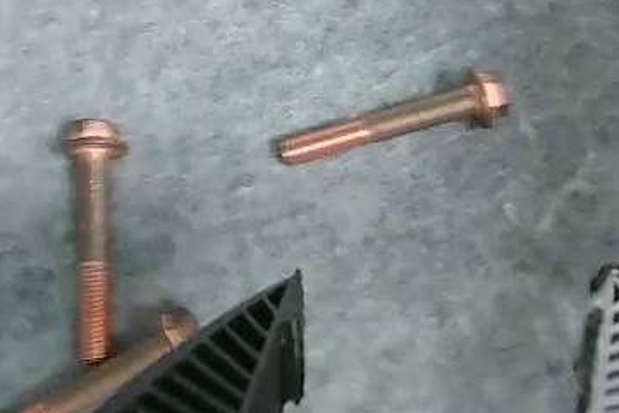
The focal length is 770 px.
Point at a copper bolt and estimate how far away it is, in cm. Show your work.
Position in the image: (394, 121)
Edges: (271, 140), (506, 93)
Span in the image = sqrt((506 - 271)^2 + (140 - 93)^2) = 240 px
Actual span ≈ 7.7 cm
Distance = focal length * actual span / span in the image = 770 * 7.7 / 240 = 24.7 cm
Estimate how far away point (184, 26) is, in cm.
26.9
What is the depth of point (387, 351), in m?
0.23
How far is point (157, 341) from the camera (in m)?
0.22
